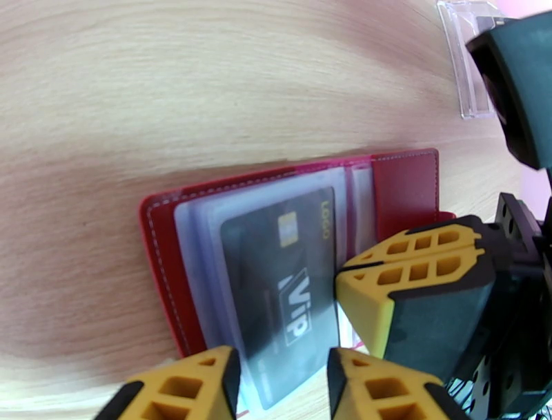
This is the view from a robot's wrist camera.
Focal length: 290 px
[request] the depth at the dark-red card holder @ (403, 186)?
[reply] approximately 5.6 in
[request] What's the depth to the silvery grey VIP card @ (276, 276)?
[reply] approximately 4.0 in
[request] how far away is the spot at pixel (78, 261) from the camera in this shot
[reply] approximately 2.9 in
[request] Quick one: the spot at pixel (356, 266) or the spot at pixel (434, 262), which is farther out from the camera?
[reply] the spot at pixel (356, 266)
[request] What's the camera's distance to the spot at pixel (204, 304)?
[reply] approximately 3.6 in
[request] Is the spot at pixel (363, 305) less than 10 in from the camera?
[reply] yes
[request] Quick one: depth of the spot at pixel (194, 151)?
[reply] approximately 3.5 in
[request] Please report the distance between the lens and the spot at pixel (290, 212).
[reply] approximately 4.0 in
